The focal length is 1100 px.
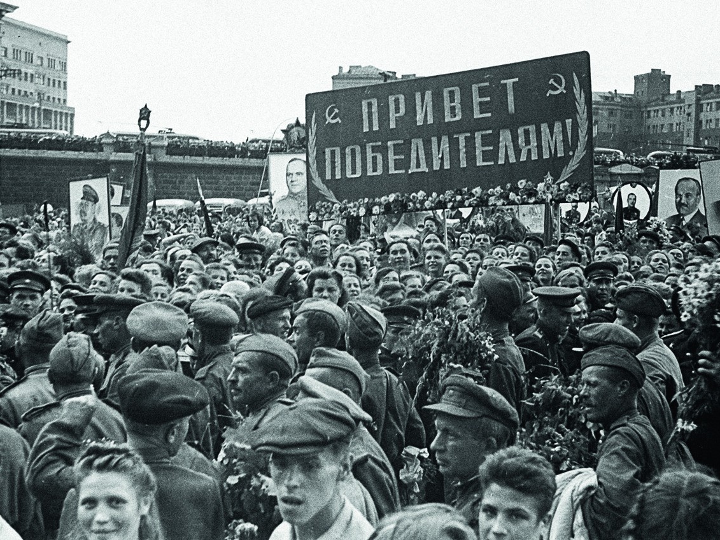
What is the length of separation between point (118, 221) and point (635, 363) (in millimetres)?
12846

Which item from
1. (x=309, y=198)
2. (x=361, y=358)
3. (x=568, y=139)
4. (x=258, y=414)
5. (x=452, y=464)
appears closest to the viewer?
(x=452, y=464)

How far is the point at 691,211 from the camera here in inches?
607

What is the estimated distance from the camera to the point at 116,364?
6475mm

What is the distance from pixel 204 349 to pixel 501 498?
3494 millimetres

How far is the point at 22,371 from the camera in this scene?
21.8 feet

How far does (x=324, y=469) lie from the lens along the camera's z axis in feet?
11.6

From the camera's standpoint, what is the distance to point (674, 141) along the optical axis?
58.1m

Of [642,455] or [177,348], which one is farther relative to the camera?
[177,348]

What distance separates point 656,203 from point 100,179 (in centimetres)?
843

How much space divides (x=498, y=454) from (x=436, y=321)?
6.55 feet

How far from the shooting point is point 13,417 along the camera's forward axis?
5.36 meters

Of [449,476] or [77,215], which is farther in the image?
[77,215]

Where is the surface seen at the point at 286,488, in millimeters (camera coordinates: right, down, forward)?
(-234, 694, 3498)

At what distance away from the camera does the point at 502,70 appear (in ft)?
41.6

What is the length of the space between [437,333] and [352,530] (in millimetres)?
2105

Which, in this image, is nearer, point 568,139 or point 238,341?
point 238,341

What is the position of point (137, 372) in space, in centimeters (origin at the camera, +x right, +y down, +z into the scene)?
(-87, 40, 429)

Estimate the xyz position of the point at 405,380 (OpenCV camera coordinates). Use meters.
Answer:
(0.26, 0.62, 6.13)

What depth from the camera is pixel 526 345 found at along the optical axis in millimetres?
7317

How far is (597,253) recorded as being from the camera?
12649 mm

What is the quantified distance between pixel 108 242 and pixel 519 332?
7.19m

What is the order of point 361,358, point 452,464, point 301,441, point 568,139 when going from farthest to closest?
point 568,139
point 361,358
point 452,464
point 301,441
